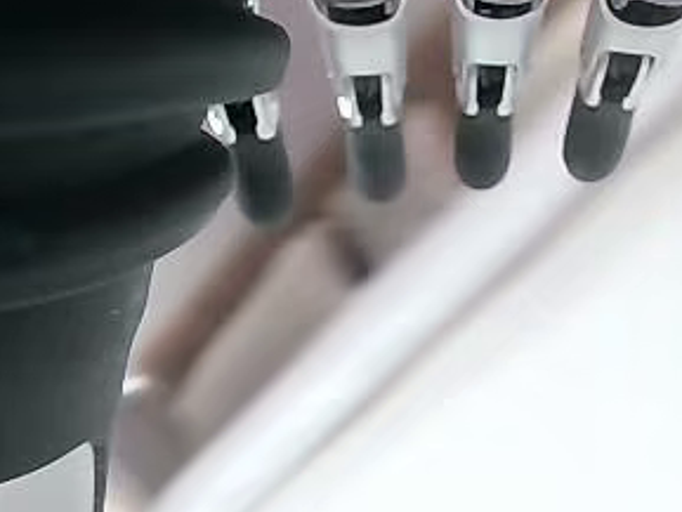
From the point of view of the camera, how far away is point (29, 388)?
0.203 ft

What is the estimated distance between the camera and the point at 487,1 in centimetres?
14.1

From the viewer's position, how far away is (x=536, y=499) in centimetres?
37.3

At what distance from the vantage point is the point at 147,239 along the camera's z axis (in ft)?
0.207

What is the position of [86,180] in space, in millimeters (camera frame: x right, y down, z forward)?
(-19, -5, 59)

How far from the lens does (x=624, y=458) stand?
341 millimetres

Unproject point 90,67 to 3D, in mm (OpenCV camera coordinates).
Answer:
(-16, -12, 53)

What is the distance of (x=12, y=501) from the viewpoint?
0.215 ft

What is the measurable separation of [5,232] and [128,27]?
0.016 metres

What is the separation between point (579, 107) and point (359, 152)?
0.050 meters

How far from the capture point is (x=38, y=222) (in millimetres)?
56

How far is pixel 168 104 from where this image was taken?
0.060 meters

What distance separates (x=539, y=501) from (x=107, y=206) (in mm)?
356

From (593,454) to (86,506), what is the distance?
0.334 metres

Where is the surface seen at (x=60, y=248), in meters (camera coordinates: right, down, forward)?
(-0.020, 0.000, 0.057)

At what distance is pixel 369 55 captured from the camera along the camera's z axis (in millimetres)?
154
